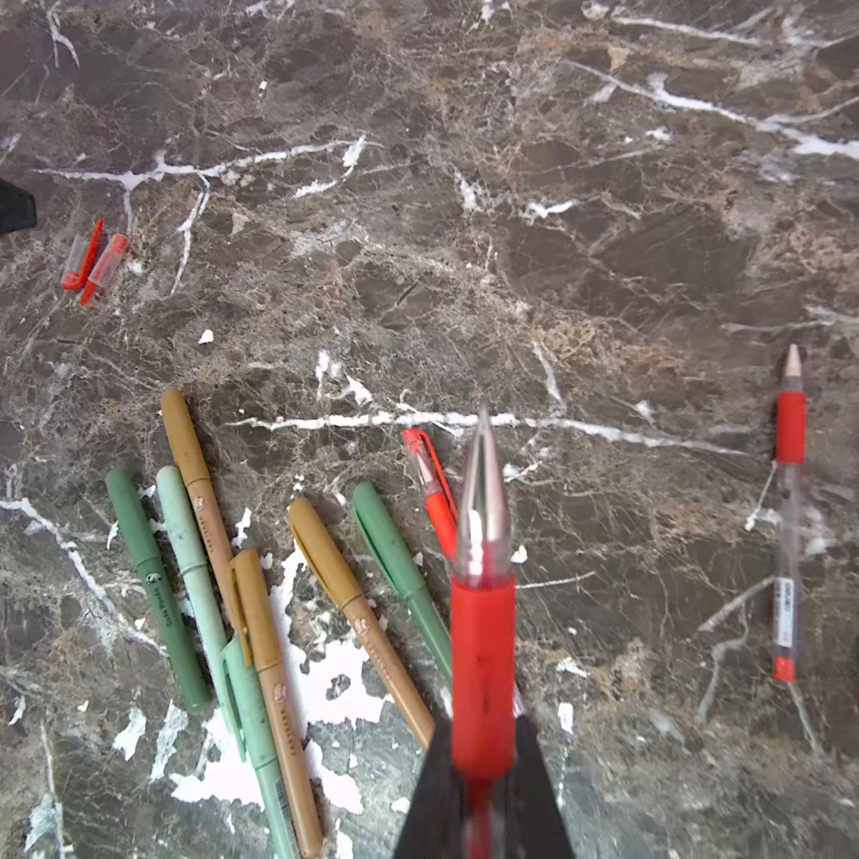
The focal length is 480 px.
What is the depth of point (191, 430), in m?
0.28
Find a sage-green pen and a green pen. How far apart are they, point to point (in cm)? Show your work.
Sage-green pen: at (134, 529), depth ≈ 27.3 cm
Green pen: at (259, 741), depth ≈ 23.4 cm
Gap across the image ≈ 12.5 cm
Depth gap = 27.3 - 23.4 = 3.9 cm
Distance = √(gap across the image² + depth gap²) = √(12.5² + 3.9²) = 13.1 cm
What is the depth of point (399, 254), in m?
0.28
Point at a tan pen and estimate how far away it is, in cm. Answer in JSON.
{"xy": [306, 526], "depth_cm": 24.9}
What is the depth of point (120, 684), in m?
0.27
